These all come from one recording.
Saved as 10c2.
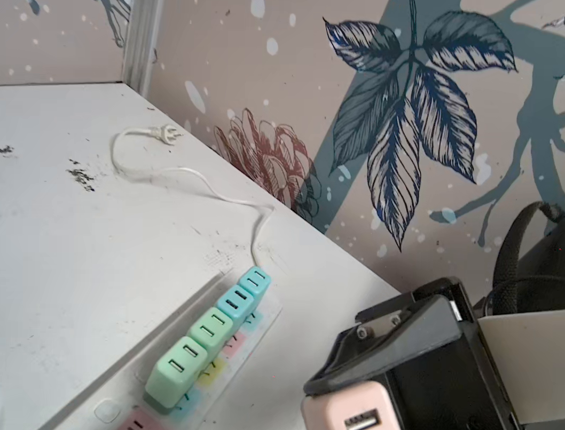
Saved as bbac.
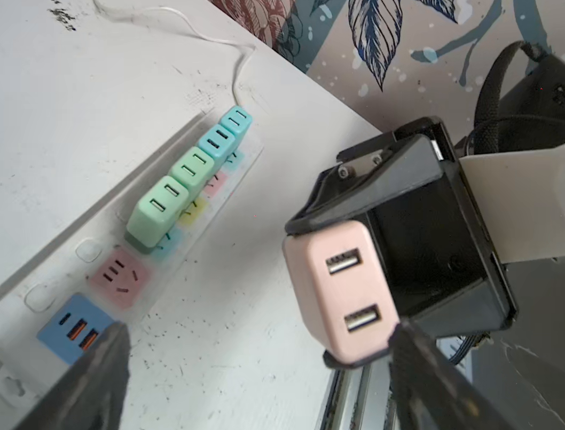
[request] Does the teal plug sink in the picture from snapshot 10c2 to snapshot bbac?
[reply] no
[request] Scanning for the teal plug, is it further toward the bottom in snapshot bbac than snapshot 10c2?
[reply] no
